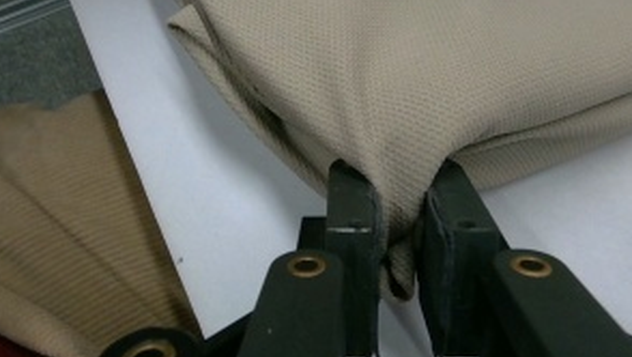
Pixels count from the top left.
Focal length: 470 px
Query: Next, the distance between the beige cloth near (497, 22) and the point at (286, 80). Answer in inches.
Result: 2.2 in
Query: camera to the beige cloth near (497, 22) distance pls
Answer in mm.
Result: 110 mm
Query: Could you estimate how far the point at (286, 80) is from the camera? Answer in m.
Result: 0.098 m
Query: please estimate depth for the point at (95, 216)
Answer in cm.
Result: 23.0 cm
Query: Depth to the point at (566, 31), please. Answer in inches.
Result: 4.2 in
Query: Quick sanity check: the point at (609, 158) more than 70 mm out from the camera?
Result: yes
